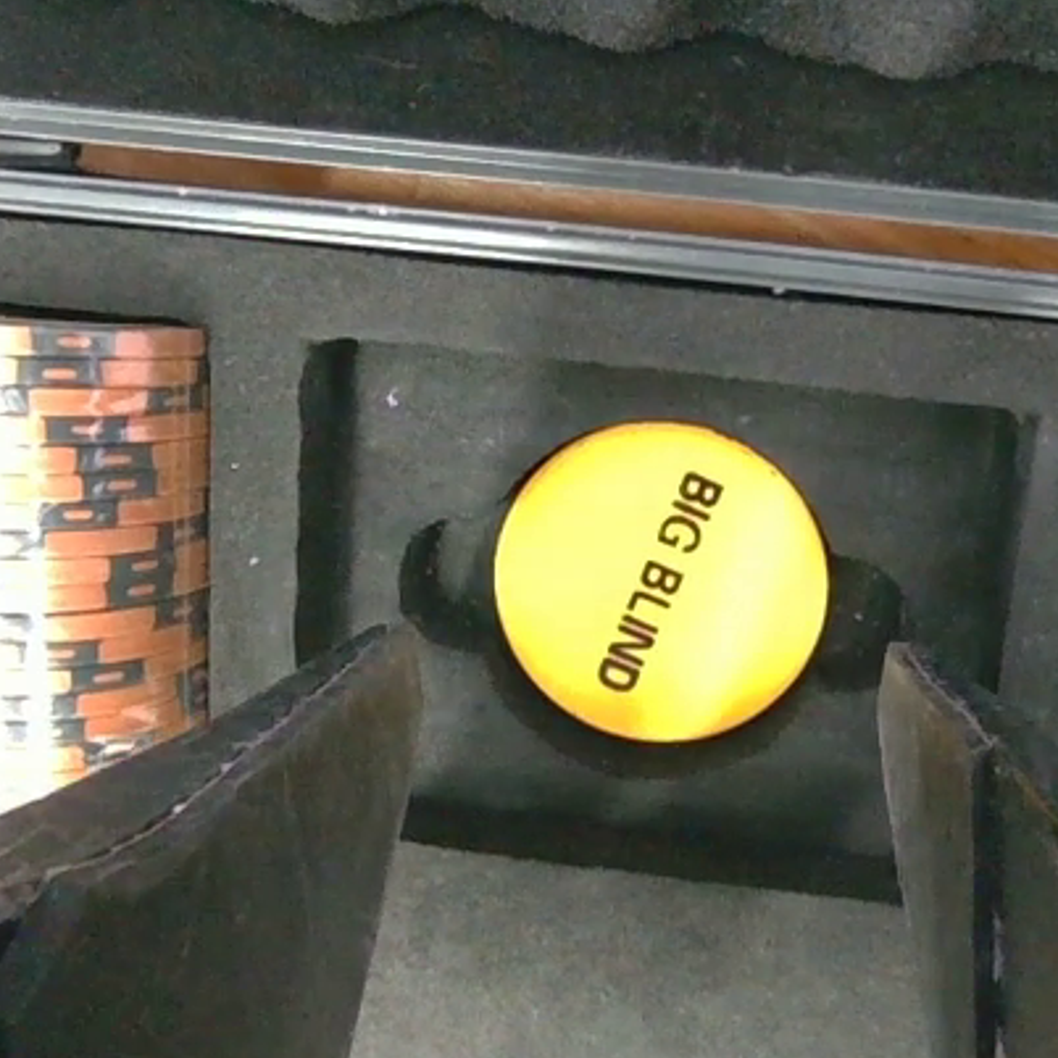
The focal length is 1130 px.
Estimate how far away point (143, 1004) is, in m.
0.077
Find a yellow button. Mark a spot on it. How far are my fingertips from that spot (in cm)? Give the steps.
Where the fingertips would meet: pixel (644, 657), depth ~ 14.9 cm
Yellow button: pixel (656, 567), depth ~ 15.8 cm
Forward = object depth - fingertip depth = 15.8 - 14.9 = 0.9 cm
Right of the fingertips ~ 0.1 cm
Down from the fingertips ~ -1.1 cm
Total distance = sqrt(forward**2 + right**2 + down**2) = sqrt(0.9**2 + 0.1**2 + (-1.1)**2) = 1.4 cm
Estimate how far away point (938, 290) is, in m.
0.130
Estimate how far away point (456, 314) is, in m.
0.135
